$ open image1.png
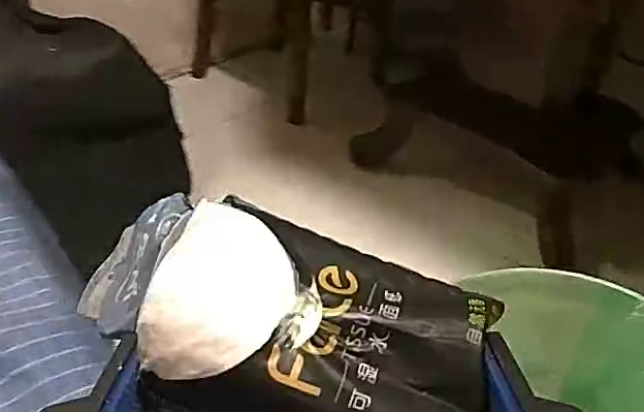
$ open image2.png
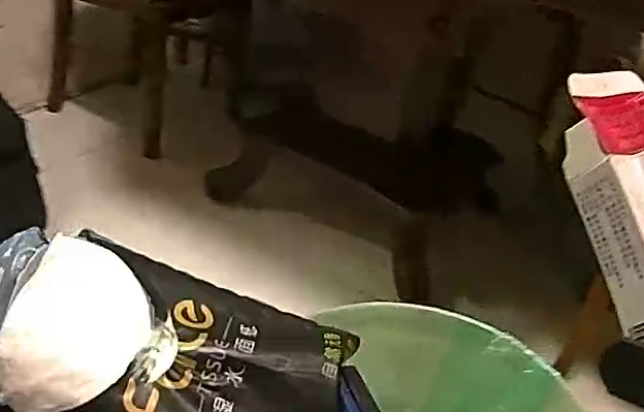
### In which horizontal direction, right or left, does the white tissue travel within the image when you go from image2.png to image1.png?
right

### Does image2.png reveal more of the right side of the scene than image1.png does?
yes

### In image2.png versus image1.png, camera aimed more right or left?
right

